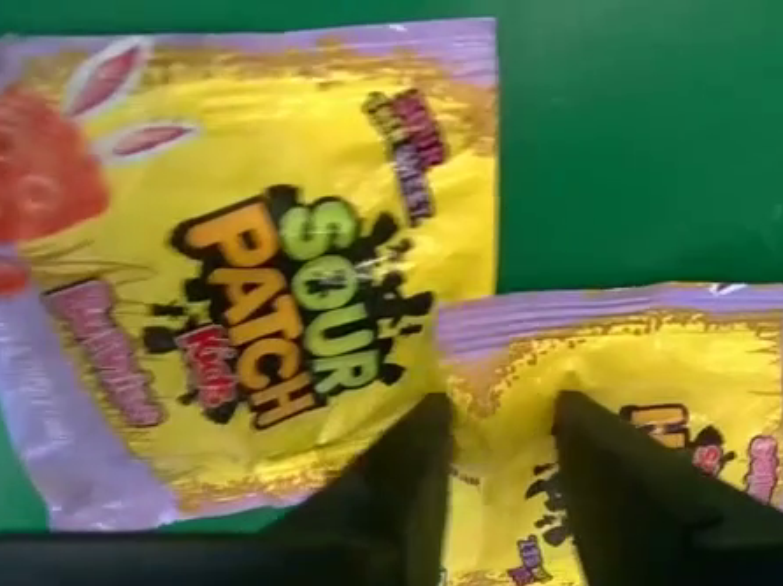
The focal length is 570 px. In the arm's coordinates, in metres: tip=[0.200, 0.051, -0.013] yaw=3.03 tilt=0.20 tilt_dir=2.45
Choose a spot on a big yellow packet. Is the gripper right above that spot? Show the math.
Big yellow packet: at (227, 283)
Going straight down, the gripper lands at: (509, 419)
Offset right in the image ≈ -0.044 m
Offset up in the image ≈ 0.034 m
Image right, in the arm's axes = (cos(yaw), sin(yaw)) = (cos(3.03), sin(3.03)) = (-0.994, 0.111)
Image up, in the arm's axes = (-sin(yaw), cos(yaw)) = (-0.111, -0.994)
Move = offset right · image right + offset up · image up = -0.044 · (-0.994, 0.111) + 0.034 · (-0.111, -0.994) = (0.040, -0.039) m
New position = tip + move = (0.200, 0.051) + (0.040, -0.039) = (0.240, 0.012) m
Distance to move = √(0.040² + (-0.039)²) = 0.056 m
Lined up (within 0.02 m)? 0.056 ≥ 0.02, so no
